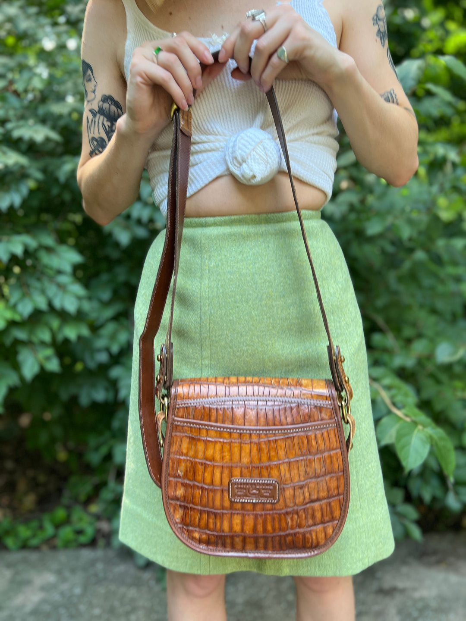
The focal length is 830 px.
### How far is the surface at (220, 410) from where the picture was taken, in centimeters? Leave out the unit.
116.1

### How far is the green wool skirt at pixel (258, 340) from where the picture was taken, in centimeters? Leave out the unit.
125.8

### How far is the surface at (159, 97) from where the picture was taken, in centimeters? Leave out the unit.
122.3

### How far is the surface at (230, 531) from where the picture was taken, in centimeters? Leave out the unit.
116.8

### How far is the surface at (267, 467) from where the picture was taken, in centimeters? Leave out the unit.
115.4

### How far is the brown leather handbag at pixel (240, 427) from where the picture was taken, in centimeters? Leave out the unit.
115.4

